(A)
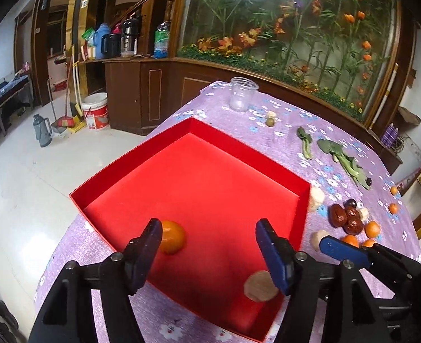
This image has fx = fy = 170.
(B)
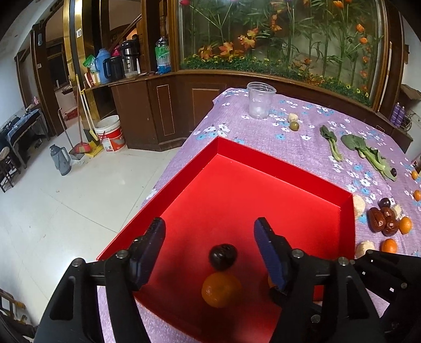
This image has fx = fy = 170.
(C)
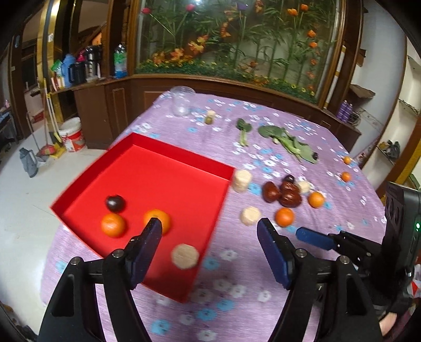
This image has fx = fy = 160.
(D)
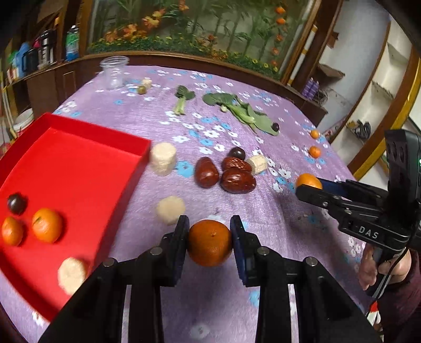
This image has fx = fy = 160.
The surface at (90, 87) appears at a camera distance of 312 mm.
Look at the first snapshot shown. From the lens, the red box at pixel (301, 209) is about 224 mm away.
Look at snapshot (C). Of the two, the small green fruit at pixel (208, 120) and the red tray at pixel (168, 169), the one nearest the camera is the red tray.
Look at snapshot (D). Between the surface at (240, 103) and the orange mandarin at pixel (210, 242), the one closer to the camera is the orange mandarin at pixel (210, 242).
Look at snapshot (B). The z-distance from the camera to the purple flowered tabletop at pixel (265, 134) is 357 mm.
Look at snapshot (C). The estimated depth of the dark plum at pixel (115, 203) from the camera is 207 mm.
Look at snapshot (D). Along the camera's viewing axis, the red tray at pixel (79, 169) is 163 mm out.
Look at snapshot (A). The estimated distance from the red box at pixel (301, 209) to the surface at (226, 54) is 1305 mm.
